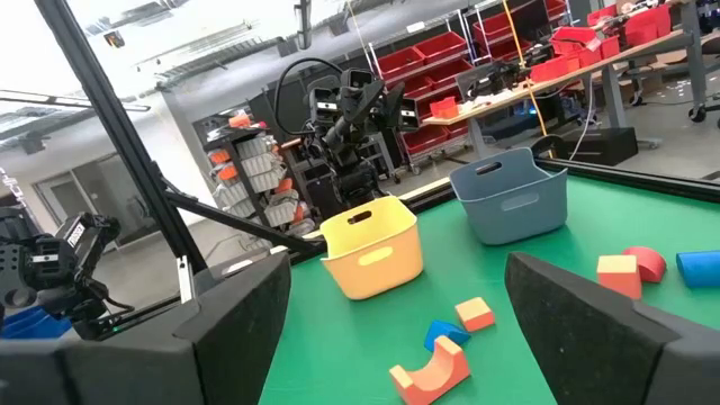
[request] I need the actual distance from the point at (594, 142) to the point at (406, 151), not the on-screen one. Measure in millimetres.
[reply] 1783
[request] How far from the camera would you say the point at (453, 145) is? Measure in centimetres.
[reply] 404.6
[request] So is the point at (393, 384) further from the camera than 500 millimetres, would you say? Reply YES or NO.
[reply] NO.
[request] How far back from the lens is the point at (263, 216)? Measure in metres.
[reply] 2.701
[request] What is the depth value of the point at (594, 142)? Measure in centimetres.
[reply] 271.6
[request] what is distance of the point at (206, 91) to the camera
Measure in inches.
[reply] 169.7
